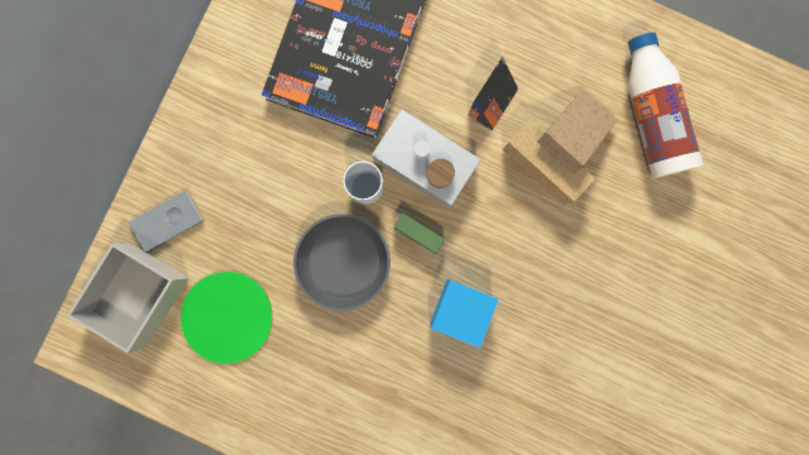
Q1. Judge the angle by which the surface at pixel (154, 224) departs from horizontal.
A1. 0 degrees

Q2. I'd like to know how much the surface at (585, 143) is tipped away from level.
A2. 35 degrees

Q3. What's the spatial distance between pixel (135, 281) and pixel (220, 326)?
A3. 4 in

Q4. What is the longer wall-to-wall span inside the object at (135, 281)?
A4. 3 in

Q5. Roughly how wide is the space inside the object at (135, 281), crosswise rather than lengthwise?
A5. 3 in

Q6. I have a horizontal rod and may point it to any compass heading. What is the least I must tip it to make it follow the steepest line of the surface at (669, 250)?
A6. 0 degrees

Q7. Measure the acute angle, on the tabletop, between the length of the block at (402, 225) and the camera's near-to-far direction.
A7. 57 degrees

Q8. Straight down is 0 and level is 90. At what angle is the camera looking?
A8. 3 degrees

